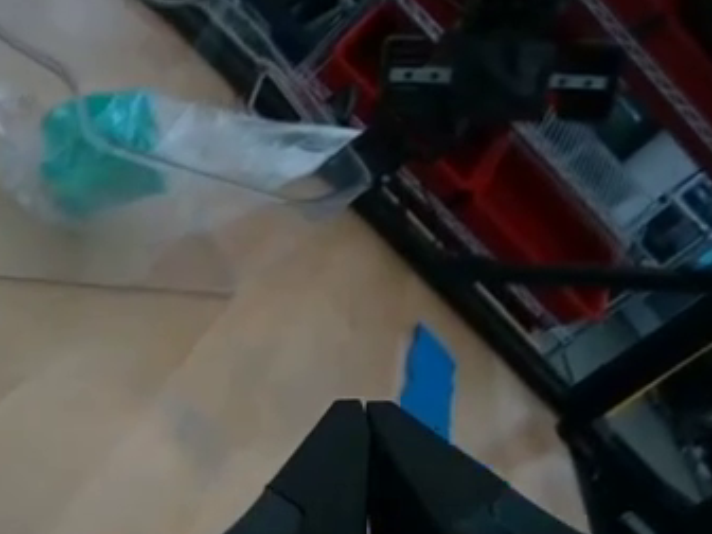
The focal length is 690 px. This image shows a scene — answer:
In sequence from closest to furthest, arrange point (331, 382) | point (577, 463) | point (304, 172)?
point (304, 172), point (331, 382), point (577, 463)

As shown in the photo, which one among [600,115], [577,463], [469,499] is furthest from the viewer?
[577,463]

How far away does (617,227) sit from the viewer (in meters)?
2.342

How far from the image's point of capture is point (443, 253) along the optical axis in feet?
2.504

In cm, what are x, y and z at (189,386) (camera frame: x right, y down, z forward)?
(-8.0, 5.7, 32.1)

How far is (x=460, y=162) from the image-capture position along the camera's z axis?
2.171 metres

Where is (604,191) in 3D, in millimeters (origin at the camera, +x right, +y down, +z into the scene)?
(823, -247, 2371)

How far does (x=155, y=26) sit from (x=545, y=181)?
1.879 meters

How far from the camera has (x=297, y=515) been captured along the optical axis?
0.214 feet

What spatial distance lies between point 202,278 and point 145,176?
98mm

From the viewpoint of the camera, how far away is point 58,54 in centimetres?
45.2

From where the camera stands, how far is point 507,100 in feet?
1.709

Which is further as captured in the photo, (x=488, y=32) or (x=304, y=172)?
(x=488, y=32)

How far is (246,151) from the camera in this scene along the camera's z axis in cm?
33.6

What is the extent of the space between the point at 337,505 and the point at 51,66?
43.9cm

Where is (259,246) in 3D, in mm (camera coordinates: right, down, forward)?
(-69, -14, 484)

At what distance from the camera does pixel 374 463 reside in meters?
0.084

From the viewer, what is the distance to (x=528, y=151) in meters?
2.282

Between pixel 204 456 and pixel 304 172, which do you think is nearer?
pixel 204 456

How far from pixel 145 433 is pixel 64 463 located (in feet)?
0.144

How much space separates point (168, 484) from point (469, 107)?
1.239 ft

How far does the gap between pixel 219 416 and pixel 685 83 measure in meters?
2.209
